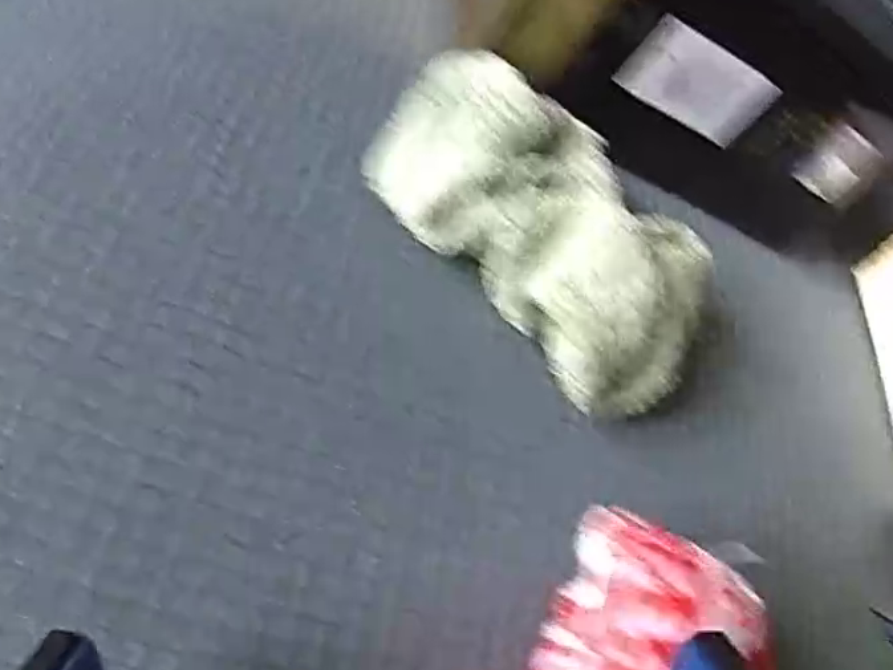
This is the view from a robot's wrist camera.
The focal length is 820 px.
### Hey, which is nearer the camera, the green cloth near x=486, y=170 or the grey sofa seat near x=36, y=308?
The grey sofa seat

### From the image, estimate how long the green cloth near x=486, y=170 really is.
9.7 centimetres

